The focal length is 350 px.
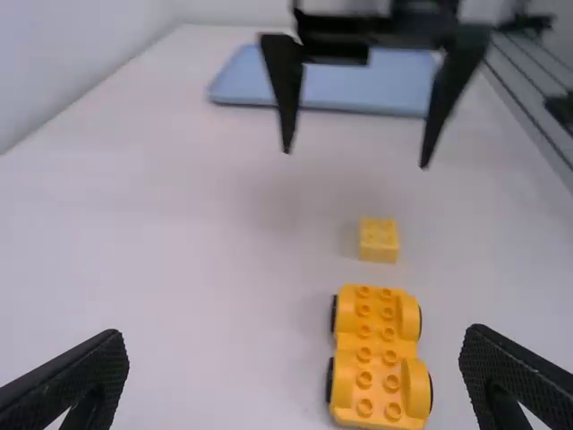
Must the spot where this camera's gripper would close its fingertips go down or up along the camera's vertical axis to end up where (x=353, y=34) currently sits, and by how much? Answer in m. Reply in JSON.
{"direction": "up", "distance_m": 0.158}

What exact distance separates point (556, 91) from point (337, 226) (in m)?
0.453

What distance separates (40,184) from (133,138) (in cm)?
12.1

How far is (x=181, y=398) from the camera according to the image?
0.223 meters

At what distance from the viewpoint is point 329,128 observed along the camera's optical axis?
481mm

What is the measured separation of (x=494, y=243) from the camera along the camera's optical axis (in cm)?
32.6

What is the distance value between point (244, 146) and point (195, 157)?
0.206 ft

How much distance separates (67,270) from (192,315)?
123 mm

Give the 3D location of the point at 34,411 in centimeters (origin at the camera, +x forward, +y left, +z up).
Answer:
(6.2, 4.6, -3.4)

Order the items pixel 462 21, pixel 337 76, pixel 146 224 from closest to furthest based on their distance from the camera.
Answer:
1. pixel 462 21
2. pixel 146 224
3. pixel 337 76

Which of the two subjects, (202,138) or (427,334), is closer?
(427,334)

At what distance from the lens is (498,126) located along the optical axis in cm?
49.5

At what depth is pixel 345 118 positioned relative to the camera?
1.655 ft

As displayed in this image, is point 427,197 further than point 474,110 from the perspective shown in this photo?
No

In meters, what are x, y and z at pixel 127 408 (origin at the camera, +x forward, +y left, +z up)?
(0.218, 0.105, -0.119)

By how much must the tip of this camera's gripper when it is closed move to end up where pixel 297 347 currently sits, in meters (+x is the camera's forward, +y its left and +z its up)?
(0.155, -0.002, -0.058)

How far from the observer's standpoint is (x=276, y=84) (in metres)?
0.227

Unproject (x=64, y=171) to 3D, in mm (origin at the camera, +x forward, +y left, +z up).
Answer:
(402, 266, 54)

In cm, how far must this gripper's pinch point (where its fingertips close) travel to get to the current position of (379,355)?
14.9

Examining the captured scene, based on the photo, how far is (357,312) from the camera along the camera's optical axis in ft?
0.802

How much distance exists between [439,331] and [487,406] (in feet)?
0.624

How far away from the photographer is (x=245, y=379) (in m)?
0.232

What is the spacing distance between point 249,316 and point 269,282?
0.035m

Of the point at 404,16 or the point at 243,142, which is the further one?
the point at 243,142

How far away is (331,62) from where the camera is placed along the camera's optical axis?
0.252m

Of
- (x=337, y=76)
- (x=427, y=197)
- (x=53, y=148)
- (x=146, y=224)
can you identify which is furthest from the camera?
(x=337, y=76)

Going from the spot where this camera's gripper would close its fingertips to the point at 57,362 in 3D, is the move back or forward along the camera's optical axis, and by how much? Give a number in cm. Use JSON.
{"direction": "back", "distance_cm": 2.4}
